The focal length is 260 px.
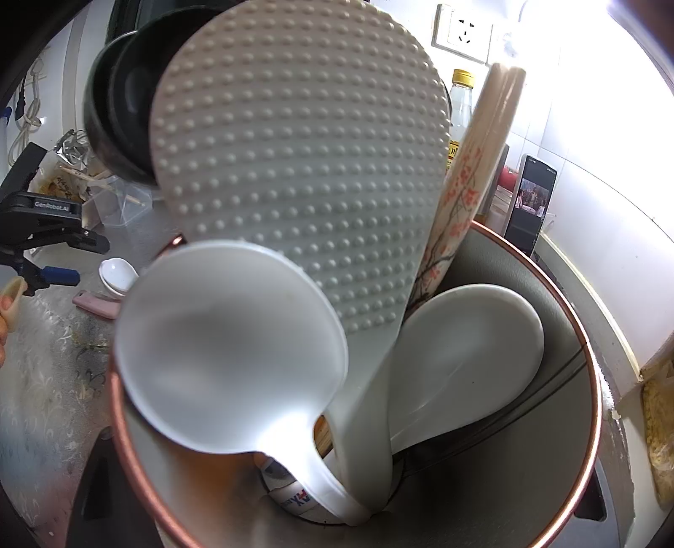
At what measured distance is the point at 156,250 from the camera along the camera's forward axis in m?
0.276

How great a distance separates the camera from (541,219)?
0.316 metres

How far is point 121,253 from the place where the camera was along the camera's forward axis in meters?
0.263

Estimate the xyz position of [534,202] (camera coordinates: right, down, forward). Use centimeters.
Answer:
(29.3, -13.7, 30.2)

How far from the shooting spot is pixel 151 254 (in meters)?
0.269

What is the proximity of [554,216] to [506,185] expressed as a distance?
0.114 meters

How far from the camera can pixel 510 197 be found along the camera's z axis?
327 mm

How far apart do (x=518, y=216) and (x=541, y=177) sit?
0.250 ft

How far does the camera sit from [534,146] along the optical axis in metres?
0.333

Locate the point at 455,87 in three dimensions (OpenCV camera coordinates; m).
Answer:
(0.156, -0.286, 0.253)

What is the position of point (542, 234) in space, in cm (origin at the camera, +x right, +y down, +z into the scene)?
(35.2, -10.3, 35.2)

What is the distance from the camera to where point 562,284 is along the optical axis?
30.1 cm

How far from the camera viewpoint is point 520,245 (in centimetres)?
34.3

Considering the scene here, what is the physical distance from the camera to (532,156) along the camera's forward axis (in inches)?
10.31
